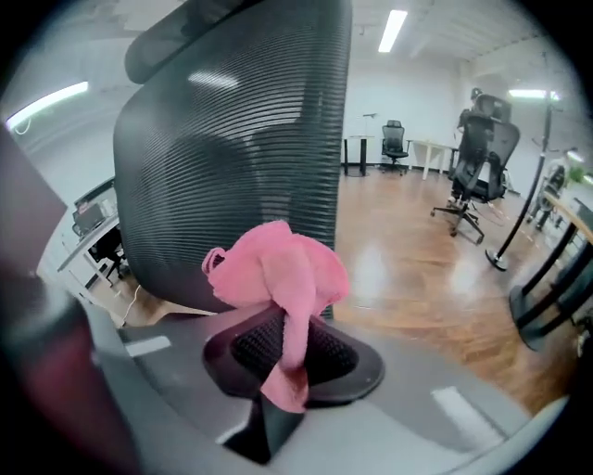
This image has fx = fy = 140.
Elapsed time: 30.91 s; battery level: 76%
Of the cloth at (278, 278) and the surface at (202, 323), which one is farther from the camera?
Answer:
The cloth at (278, 278)
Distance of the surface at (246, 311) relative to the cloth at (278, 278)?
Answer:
3.0 cm
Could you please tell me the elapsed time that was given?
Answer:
The elapsed time given is 30.91 s.
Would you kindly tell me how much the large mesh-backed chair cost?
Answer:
Can't tell from the photo.
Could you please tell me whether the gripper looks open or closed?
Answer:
It's hard to tell.
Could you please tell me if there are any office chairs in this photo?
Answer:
Yes, there are office chairs in the photo.
